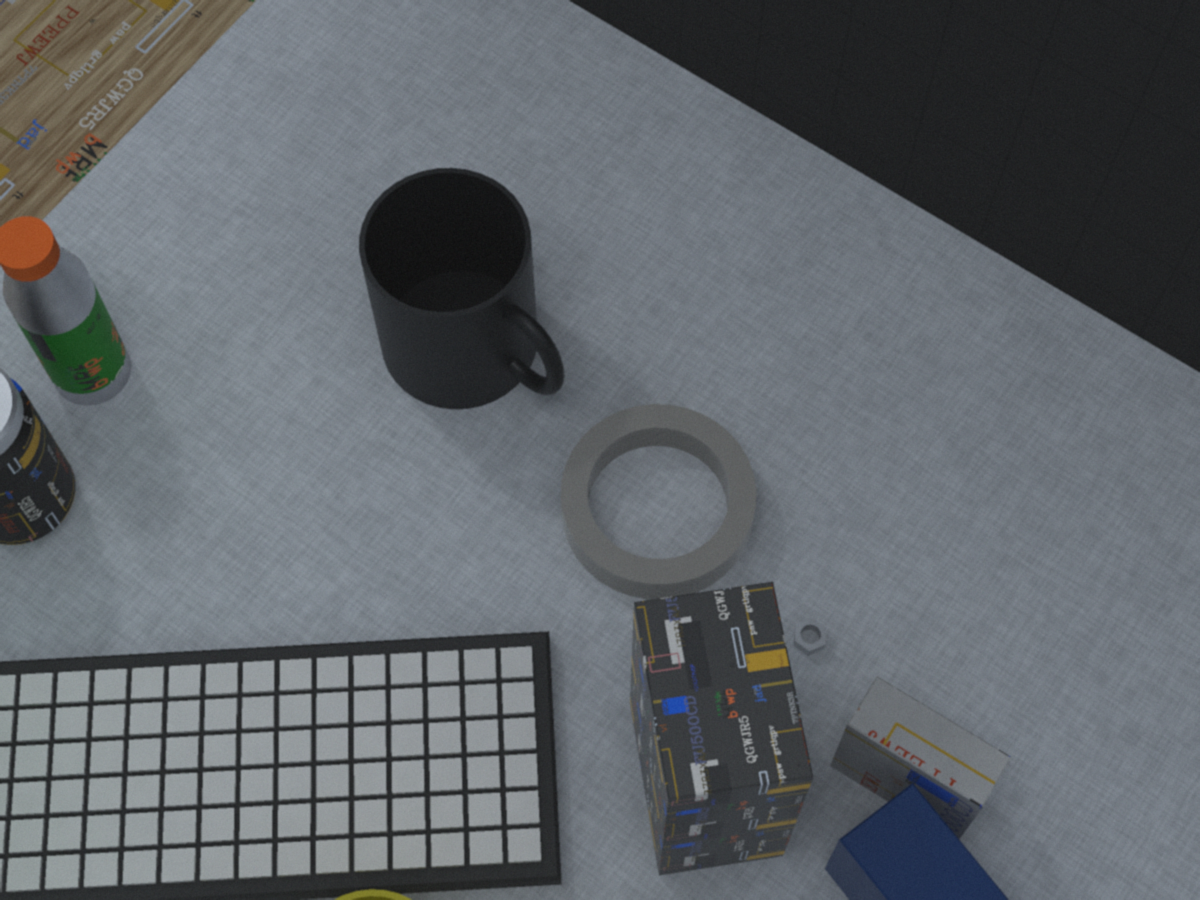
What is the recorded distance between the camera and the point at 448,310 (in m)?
1.09

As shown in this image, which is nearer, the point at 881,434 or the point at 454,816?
the point at 454,816

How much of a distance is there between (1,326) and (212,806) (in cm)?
31.6

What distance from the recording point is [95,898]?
946mm

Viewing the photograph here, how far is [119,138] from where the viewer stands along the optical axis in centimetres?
226.2

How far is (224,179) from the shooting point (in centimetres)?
113.3

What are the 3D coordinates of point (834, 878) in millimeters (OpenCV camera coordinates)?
(117, 213, 958)

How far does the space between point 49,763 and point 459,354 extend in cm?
29.5

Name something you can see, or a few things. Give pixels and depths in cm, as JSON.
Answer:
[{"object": "mug", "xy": [450, 268], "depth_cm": 109.9}]

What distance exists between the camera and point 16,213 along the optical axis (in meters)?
2.22

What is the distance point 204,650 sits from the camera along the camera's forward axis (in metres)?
1.00

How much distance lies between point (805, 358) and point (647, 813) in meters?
0.28

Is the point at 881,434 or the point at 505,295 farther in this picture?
the point at 881,434

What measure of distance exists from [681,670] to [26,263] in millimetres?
384

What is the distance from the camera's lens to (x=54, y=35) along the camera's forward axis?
7.622ft

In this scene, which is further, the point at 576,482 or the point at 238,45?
the point at 238,45

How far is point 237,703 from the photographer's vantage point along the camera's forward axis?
987mm

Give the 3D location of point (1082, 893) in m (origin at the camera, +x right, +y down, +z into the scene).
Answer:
(0.241, 0.221, 0.960)
